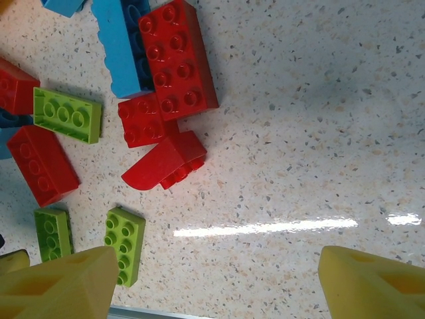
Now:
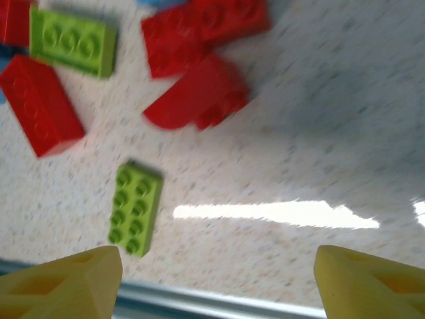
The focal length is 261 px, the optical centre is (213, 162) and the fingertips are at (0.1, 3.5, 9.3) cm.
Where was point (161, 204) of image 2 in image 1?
[145, 241]
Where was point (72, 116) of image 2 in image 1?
[68, 169]
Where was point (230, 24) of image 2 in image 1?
[183, 111]
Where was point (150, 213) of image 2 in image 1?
[135, 249]
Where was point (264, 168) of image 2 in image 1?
[222, 211]
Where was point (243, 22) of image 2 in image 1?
[193, 109]
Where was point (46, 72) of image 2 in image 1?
[46, 136]
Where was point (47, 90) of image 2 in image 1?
[48, 151]
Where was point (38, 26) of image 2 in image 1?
[40, 101]
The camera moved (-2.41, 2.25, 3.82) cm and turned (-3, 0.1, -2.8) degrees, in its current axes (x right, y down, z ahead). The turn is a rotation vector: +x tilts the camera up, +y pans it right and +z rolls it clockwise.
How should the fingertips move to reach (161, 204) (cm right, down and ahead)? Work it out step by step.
Same point in image 1: (145, 241)
Lens distortion: small
With the camera's turn undone = (145, 241) rotated by (3, -0.1, 2.8) degrees = (142, 223)
Parallax in x = 142 - 161 = -19 px
Pixels from centre = 142 - 213 = -71 px
Depth = (focal length × move right - pixels from centre × move ahead) / parallax = (261 × (-2.41) - (-71) × 3.82) / (-19) = (-629.01 - (-271.22)) / (-19) = -357.79 / (-19) = 18.8 cm
Right of the camera = (x - centre x) × depth / focal length = (161 - 213) × 18.8 / 261 = -3.7 cm
Down from the camera = (y - centre y) × depth / focal length = (204 - 162) × 18.8 / 261 = 3.0 cm
From the fingertips = (right, down, depth) - fingertips = (-3.7, 3.0, 18.8) - (0.1, 3.5, 9.3) = (-3.8, -0.5, 9.5) cm
Is that point where the fingertips would close? no
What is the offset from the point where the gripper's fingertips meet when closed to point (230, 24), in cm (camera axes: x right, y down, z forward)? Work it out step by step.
Same point in image 1: (183, 111)
Lens distortion: small
With the camera's turn undone = (183, 111) rotated by (3, -0.1, 2.8) degrees = (185, 95)
Parallax in y = 95 - 24 = 71 px
Pixels from centre = 95 - 162 = -67 px
Depth = (focal length × move down - pixels from centre × move ahead) / parallax = (261 × 2.25 - (-67) × 3.82) / 71 = (587.25 - (-255.94)) / 71 = 843.19 / 71 = 11.9 cm
Right of the camera = (x - centre x) × depth / focal length = (230 - 213) × 11.9 / 261 = 0.8 cm
Down from the camera = (y - centre y) × depth / focal length = (24 - 162) × 11.9 / 261 = -6.3 cm
From the fingertips = (right, down, depth) - fingertips = (0.8, -6.3, 11.9) - (0.1, 3.5, 9.3) = (0.7, -9.8, 2.6) cm
Is that point where the fingertips would close? no
